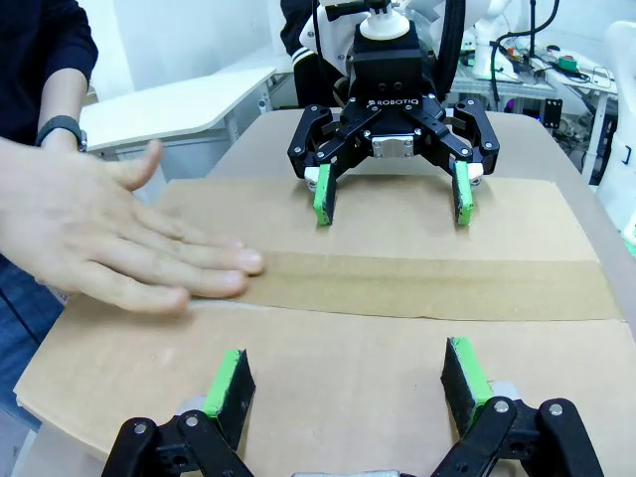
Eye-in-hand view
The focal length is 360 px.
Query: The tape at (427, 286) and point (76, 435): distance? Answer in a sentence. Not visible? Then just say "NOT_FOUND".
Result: Going straight from the tape at (427, 286) to point (76, 435) covers 19.2 centimeters.
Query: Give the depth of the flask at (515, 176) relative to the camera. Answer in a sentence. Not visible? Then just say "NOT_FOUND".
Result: NOT_FOUND
